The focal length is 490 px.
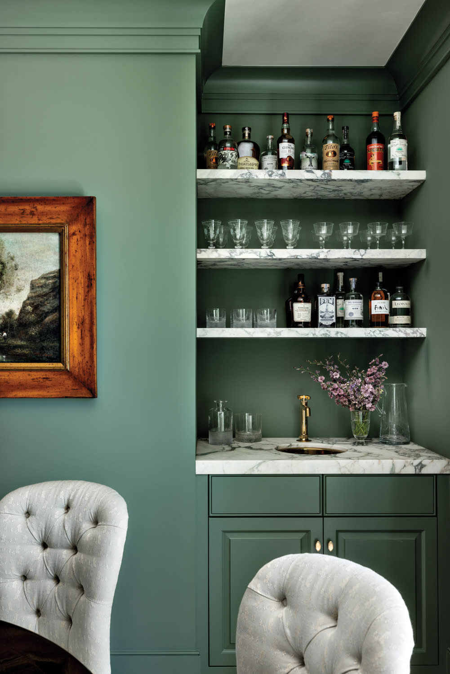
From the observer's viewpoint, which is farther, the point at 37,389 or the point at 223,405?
the point at 223,405

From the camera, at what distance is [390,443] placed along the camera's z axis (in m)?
2.36

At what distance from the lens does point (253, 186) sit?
2324mm

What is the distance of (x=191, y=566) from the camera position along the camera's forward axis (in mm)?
1993

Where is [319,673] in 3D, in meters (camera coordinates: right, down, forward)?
(0.17, 0.60, 0.88)

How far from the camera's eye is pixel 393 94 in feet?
8.30

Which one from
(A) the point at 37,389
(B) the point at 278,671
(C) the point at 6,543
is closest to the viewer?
(B) the point at 278,671

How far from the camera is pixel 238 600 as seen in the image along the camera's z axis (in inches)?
78.8

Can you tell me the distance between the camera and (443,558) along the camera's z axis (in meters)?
2.02

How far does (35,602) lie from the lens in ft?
4.75

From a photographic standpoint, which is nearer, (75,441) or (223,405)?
(75,441)

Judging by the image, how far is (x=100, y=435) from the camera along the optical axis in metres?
2.02

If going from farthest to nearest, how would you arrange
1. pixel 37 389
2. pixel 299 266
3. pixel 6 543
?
pixel 299 266
pixel 37 389
pixel 6 543

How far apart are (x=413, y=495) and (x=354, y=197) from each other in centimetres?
146

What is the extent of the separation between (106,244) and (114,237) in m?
0.04

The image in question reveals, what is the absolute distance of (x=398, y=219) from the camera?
2.61 metres

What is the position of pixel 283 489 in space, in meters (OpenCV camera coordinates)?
(0.24, 0.63, 2.03)

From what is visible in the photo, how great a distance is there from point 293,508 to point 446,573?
672 millimetres

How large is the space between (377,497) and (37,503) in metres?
1.32

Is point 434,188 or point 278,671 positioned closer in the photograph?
point 278,671

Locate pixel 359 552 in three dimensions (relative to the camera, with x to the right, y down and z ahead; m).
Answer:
(0.56, 0.89, 2.03)

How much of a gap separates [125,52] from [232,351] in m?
1.42

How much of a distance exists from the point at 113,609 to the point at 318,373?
1.42 m
